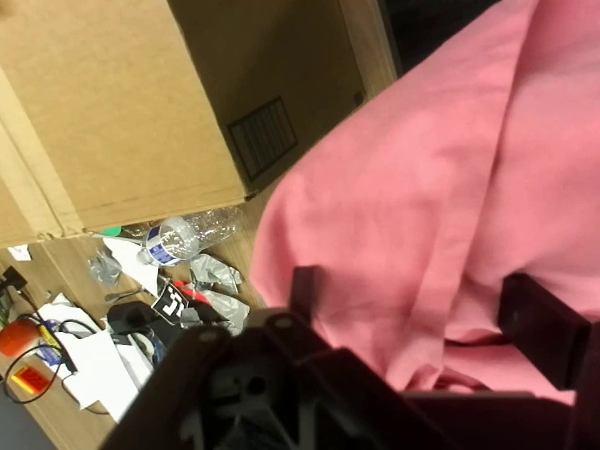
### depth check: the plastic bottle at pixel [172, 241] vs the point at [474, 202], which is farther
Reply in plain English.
The plastic bottle at pixel [172, 241] is farther.

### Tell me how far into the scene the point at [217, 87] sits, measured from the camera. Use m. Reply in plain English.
Looks like 0.275 m.

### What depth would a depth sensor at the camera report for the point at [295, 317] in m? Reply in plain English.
It's about 0.123 m away.

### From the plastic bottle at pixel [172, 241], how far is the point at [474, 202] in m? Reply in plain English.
About 0.579 m apart.

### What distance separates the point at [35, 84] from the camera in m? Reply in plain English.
Its depth is about 0.315 m.

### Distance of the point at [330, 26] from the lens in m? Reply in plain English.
0.437 m from the camera.

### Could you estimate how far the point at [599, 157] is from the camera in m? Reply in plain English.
0.131 m or so.

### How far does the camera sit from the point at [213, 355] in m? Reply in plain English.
Maybe 0.106 m.

